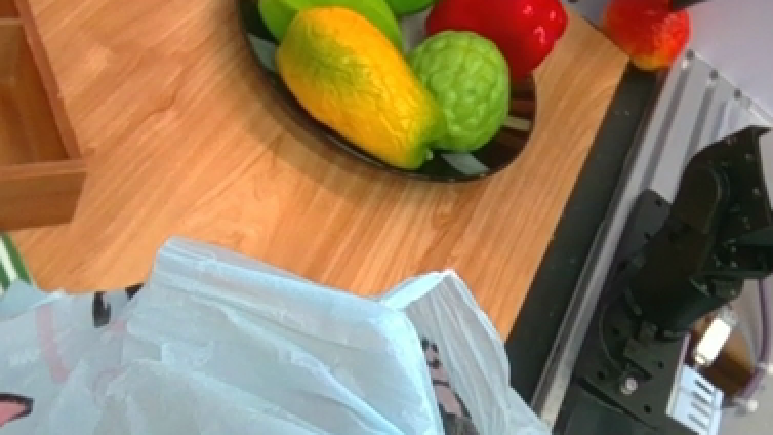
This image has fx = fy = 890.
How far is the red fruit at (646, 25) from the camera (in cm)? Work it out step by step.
Real size ≈ 5.3 cm
Edges: (622, 48), (670, 3)
Size in the image = √((670 - 622)² + (48 - 3)²) = 66 px
Distance from the camera = focal length · real size / size in the image = 890 · 5.3 / 66 = 71.5 cm
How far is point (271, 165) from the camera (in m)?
0.532
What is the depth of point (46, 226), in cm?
44.6
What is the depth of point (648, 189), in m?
0.689
